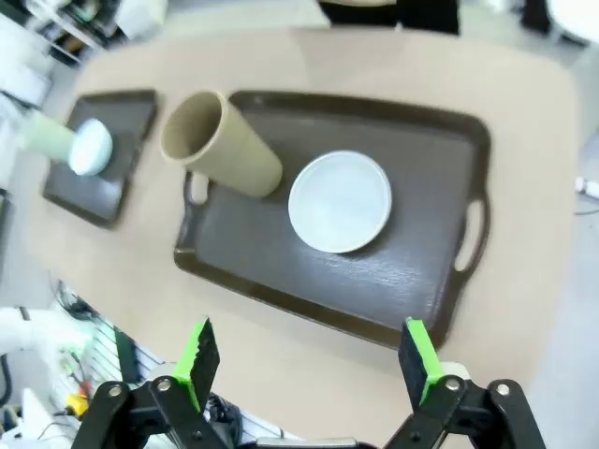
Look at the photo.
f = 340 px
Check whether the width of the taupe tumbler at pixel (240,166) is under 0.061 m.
no

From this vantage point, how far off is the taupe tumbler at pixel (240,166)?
0.369 m

